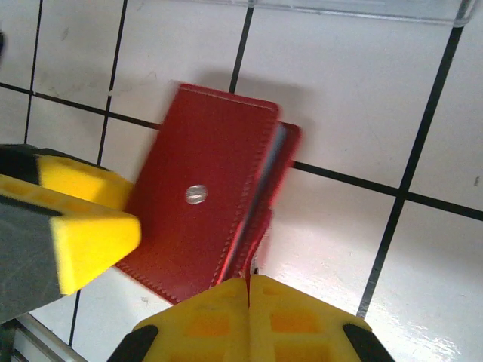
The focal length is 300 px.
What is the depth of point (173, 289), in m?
0.137
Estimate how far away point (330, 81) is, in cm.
14.6
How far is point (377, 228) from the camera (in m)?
0.139
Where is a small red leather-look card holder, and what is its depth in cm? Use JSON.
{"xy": [216, 162], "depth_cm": 13.9}
